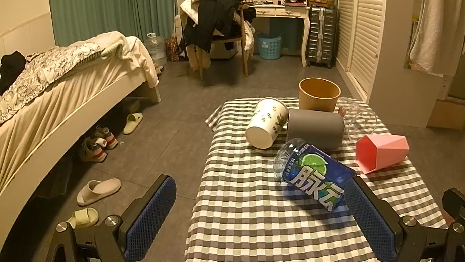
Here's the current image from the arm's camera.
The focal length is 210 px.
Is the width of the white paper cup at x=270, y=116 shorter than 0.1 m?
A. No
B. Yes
B. Yes
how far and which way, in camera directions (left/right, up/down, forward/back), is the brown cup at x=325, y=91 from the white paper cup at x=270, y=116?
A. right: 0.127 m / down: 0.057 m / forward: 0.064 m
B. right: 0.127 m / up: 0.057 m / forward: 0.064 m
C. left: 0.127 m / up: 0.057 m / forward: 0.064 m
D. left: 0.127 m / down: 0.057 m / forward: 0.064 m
B. right: 0.127 m / up: 0.057 m / forward: 0.064 m
